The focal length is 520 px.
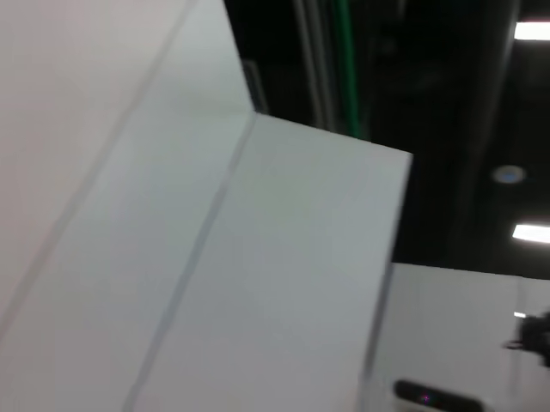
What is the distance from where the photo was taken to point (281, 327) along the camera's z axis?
3.092 feet
